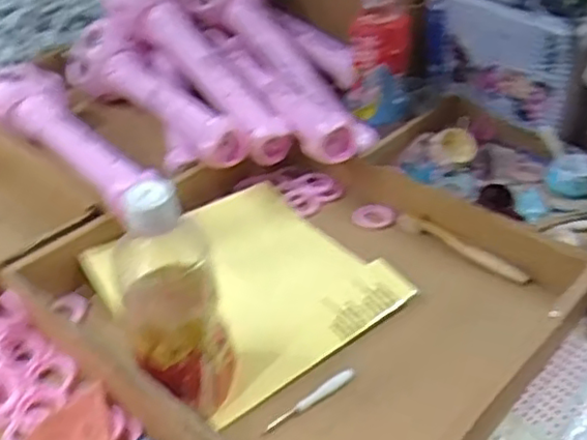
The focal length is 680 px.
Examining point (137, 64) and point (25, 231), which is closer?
point (25, 231)

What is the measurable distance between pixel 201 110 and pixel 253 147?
7.2 cm

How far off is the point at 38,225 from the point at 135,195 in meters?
0.299

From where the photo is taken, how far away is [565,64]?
0.684 metres

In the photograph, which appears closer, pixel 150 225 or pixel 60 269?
pixel 150 225

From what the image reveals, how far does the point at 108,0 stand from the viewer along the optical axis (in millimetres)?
835

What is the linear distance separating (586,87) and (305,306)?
370mm

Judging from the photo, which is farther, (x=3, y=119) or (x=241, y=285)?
(x=3, y=119)

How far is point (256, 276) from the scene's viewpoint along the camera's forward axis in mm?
607

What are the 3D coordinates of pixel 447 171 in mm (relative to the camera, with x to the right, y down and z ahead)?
(165, -52, 732)

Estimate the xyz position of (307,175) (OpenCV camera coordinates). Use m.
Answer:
(0.016, -0.048, 0.741)

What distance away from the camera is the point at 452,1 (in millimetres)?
738

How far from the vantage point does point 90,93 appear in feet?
2.807

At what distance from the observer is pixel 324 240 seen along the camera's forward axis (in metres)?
0.665

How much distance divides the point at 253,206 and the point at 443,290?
0.204 meters

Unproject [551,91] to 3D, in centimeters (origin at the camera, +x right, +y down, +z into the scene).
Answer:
(27.2, -13.5, 72.0)

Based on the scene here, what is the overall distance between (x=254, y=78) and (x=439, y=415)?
0.436 meters

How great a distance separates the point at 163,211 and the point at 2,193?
383 millimetres

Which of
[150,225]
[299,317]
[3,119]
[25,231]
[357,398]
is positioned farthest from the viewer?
[3,119]

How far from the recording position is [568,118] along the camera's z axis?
72.4 centimetres

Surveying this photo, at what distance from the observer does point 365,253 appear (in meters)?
0.643

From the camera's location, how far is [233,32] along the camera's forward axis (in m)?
0.835

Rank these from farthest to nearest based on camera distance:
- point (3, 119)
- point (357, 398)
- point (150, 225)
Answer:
point (3, 119), point (357, 398), point (150, 225)
